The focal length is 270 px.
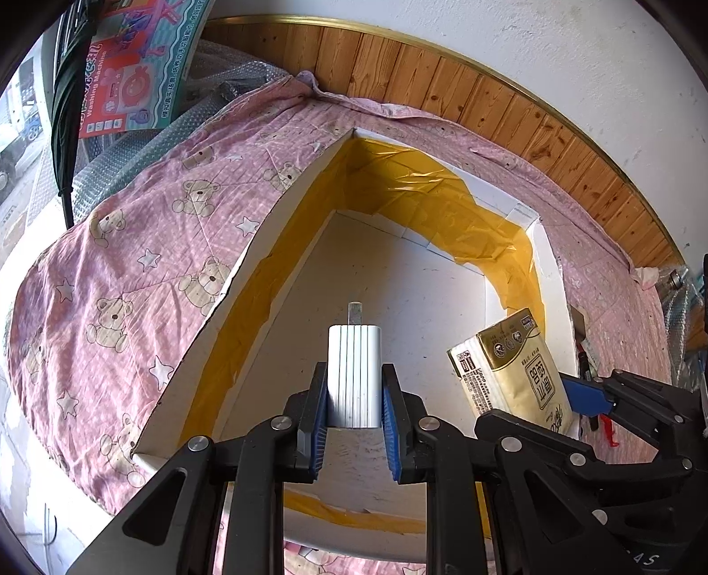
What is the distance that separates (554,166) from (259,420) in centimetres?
80.5

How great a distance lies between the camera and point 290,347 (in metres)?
0.233

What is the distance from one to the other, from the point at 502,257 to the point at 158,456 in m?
0.367

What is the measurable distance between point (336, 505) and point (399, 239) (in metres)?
0.298

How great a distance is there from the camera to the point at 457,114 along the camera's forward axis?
0.525 metres

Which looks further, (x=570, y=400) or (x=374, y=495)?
(x=374, y=495)

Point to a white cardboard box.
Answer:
(283, 212)

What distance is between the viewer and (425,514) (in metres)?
0.169

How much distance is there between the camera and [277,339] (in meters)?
0.234

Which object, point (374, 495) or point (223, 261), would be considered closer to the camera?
point (374, 495)

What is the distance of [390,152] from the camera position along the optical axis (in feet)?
0.838

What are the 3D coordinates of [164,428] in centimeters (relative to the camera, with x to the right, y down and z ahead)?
(-8.7, 6.3, 9.0)

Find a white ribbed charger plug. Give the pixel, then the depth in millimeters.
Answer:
(354, 373), 102 millimeters

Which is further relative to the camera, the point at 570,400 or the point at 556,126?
the point at 556,126

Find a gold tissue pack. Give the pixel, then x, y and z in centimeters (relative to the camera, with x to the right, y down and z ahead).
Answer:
(515, 368), at (7.0, 3.4, 10.0)

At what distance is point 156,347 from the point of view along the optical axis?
0.199 m

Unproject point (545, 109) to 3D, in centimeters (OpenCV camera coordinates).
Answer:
(44.8, -42.6, 42.1)

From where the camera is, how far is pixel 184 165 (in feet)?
1.097

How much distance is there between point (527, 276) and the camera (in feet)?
0.792

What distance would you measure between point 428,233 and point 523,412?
0.262 meters
